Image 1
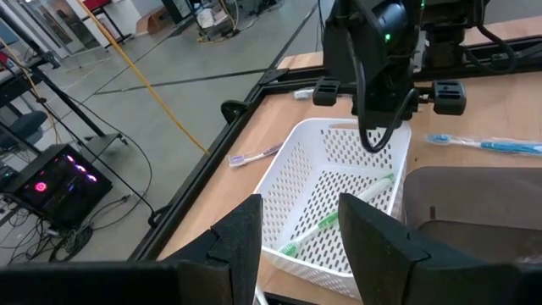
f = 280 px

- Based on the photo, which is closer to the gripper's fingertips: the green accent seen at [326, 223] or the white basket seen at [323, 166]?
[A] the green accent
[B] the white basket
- A
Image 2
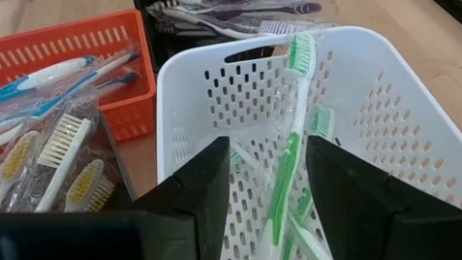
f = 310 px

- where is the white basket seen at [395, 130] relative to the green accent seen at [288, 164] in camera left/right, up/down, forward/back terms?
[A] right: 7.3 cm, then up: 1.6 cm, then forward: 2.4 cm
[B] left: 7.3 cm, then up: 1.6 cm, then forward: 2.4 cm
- A
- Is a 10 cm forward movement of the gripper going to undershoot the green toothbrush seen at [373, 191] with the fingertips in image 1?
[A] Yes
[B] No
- A
